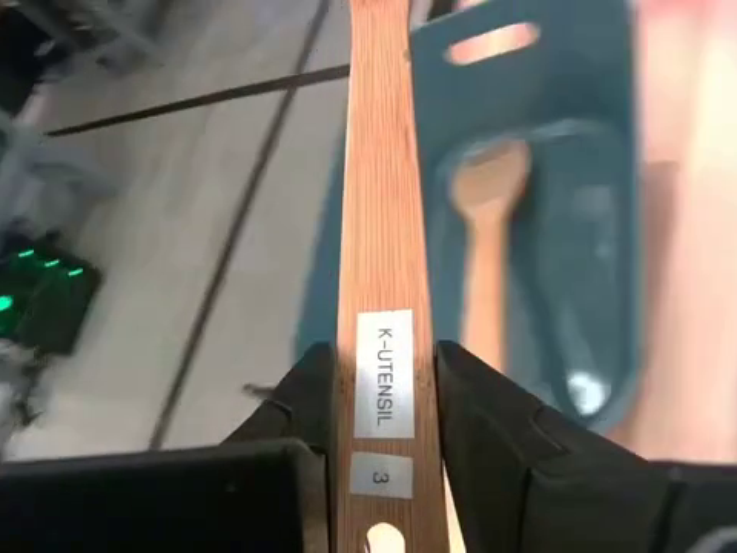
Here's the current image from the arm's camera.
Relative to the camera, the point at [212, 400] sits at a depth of one hundred seventy-five centimetres.
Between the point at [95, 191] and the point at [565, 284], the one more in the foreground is the point at [565, 284].
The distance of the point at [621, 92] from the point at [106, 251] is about two hundred seventy-eight centimetres.
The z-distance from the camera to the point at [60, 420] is two hundred twenty-five centimetres.
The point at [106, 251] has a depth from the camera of two hundred sixty-two centimetres.
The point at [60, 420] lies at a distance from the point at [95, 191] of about one hundred forty-one centimetres.
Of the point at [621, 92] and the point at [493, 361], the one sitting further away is the point at [621, 92].
